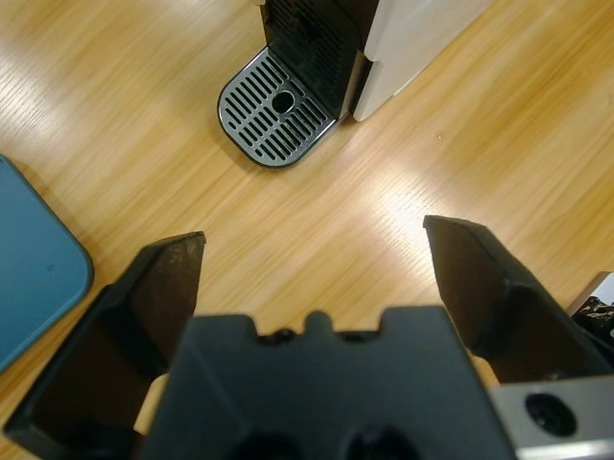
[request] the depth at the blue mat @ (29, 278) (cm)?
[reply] 25.3 cm.
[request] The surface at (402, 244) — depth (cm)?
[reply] It's roughly 27.2 cm from the lens.
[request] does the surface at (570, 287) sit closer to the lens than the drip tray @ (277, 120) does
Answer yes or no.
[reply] no
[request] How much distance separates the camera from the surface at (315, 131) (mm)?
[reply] About 240 mm from the camera.
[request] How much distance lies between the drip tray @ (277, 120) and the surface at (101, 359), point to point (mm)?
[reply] It comes to 219 mm.
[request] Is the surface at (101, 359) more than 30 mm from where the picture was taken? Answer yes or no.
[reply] yes
